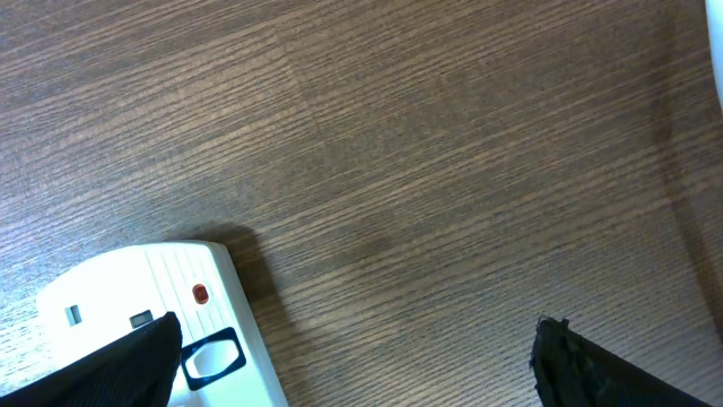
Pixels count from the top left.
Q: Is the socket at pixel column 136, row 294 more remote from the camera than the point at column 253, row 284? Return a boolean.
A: false
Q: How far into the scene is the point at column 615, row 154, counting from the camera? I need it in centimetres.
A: About 15.8 centimetres.
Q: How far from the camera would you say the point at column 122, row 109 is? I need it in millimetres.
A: Close to 164 millimetres.
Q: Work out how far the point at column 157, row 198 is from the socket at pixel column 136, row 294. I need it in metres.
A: About 0.046 metres.
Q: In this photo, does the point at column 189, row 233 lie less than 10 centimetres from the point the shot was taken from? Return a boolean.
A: false
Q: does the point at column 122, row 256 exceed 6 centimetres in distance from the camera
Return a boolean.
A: true
